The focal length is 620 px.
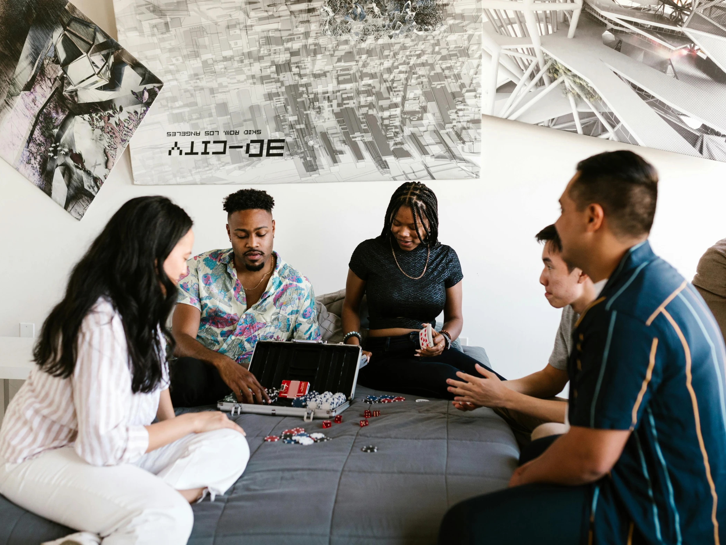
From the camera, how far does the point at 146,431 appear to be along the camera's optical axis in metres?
1.42

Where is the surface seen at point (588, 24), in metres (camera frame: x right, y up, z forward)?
(0.99, 1.09, 2.72)

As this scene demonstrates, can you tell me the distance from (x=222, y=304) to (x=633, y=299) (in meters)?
1.75

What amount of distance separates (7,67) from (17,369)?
5.16ft

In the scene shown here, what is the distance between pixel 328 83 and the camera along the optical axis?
2.96m

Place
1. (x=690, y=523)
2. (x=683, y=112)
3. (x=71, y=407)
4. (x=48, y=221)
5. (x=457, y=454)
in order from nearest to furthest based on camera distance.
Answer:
(x=690, y=523), (x=71, y=407), (x=457, y=454), (x=683, y=112), (x=48, y=221)

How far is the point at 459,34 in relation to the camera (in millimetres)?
2838

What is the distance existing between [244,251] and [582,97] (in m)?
1.65

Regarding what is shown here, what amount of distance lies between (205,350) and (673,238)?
2138mm

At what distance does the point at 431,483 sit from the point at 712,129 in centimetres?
208

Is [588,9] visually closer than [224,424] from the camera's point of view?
No

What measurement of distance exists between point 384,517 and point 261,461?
0.45 meters

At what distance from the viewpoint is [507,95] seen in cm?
285

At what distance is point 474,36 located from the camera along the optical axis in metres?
2.83

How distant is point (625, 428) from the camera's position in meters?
1.06

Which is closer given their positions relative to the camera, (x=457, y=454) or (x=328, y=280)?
(x=457, y=454)

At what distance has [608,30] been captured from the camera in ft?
8.88

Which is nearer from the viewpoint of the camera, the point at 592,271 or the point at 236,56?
the point at 592,271

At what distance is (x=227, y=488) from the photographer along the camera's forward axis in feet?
5.18

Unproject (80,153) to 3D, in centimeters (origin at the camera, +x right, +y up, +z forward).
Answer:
(-146, 61, 318)

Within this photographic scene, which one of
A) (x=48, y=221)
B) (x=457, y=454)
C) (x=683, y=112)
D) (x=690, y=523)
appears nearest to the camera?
(x=690, y=523)

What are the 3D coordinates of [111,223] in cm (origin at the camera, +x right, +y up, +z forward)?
(-60, 12, 147)

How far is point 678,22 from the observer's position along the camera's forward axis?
2619mm
